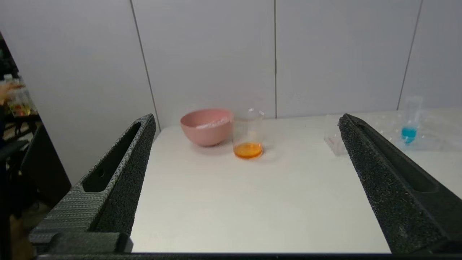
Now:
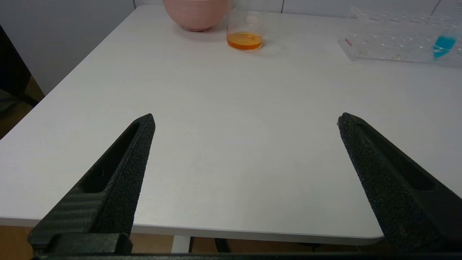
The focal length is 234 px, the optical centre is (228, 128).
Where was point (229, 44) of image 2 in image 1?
[236, 155]
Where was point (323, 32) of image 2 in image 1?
[310, 133]
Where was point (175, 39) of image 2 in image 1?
[193, 156]
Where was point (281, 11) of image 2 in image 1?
[276, 117]
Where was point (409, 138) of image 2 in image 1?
hidden
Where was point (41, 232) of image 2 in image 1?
on the gripper
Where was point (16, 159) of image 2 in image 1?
out of view
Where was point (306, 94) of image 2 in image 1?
[301, 193]
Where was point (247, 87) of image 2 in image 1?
[253, 193]
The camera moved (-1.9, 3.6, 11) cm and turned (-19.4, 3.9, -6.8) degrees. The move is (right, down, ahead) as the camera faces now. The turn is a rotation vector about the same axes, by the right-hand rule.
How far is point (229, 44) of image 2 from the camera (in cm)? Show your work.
Match in image 1: (236, 155)
Lens distortion: small
Corrected for the turn = (236, 155) rotated by (19.4, -3.9, 6.8) degrees = (221, 75)
Parallax in y = 75 - 44 = 31 px
Pixels from centre = 75 - 128 = -53 px
Depth = (focal length * move down - pixels from centre * move ahead) / parallax = (234 * 3.6 - (-53) * 11) / 31 = (842.4 - (-583)) / 31 = 1425.4 / 31 = 46.0 cm
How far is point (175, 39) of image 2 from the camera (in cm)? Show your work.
Match in image 1: (193, 156)
Lens distortion: small
Corrected for the turn = (193, 156) rotated by (19.4, -3.9, 6.8) degrees = (177, 70)
Parallax in y = 70 - 39 = 31 px
Pixels from centre = 70 - 128 = -58 px
Depth = (focal length * move down - pixels from centre * move ahead) / parallax = (234 * 3.6 - (-58) * 11) / 31 = (842.4 - (-638)) / 31 = 1480.4 / 31 = 47.8 cm
